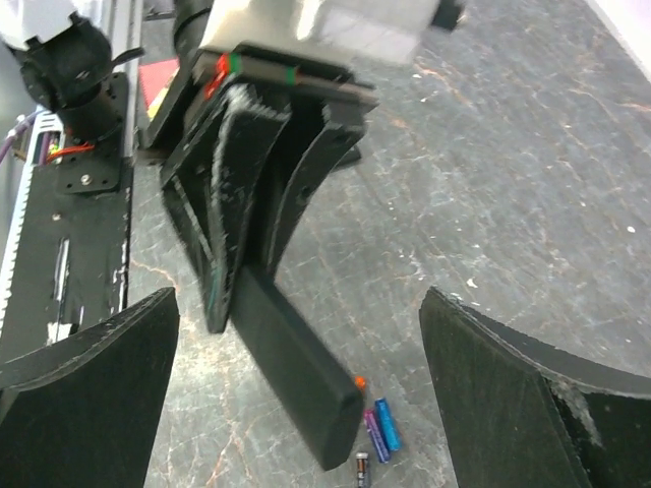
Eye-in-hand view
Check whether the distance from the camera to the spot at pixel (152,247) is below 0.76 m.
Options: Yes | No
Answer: Yes
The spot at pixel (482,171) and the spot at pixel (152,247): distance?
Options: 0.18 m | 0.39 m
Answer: 0.39 m
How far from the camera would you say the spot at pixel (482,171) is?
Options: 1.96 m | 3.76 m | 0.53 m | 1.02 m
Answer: 0.53 m
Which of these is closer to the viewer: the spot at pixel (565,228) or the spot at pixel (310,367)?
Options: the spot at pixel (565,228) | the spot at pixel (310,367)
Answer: the spot at pixel (310,367)
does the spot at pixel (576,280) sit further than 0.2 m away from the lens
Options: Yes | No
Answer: Yes
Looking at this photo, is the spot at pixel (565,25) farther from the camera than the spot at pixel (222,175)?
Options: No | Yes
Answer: Yes
